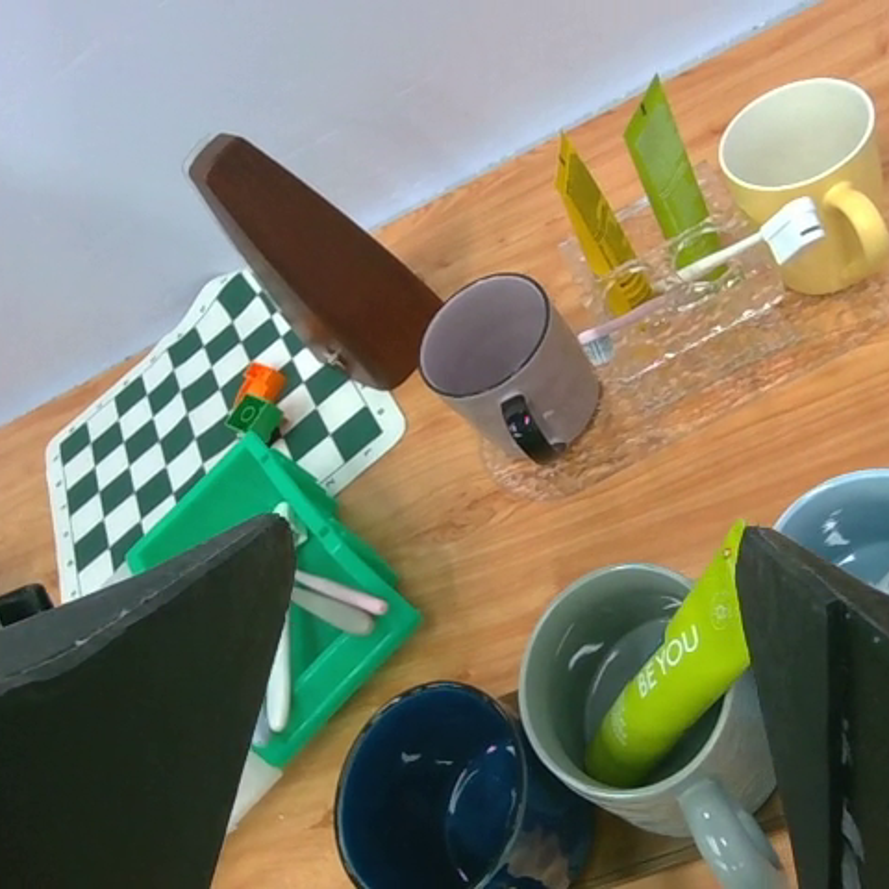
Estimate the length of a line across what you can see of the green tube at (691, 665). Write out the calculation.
Real size ≈ 3.0 cm
Opposite edges: (661, 644), (728, 690)
Size in pixels = √((728 − 661)² + (690 − 644)²) = 81 px
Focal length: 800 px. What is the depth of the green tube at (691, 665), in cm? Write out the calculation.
Distance from the camera = focal length × real size ÷ size in pixels = 800 × 3.0 ÷ 81 = 29.6 cm
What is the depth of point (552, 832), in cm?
31.9
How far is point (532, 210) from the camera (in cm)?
65.4
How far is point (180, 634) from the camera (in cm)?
10.2
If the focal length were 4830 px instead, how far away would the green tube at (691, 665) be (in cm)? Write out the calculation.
Distance from the camera = focal length × real size ÷ size in pixels = 4830 × 3.0 ÷ 81 = 178.9 cm
